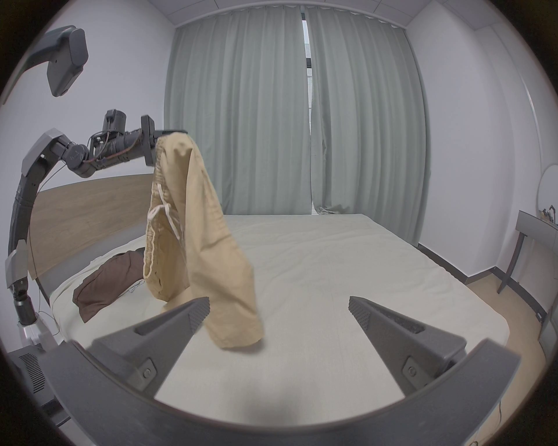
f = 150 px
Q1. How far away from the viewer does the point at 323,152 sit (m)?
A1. Maybe 1.28m.

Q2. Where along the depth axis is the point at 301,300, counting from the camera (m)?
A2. The point at 301,300 sits about 0.43m away.

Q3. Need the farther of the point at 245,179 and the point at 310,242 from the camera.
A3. The point at 245,179, it's more distant.

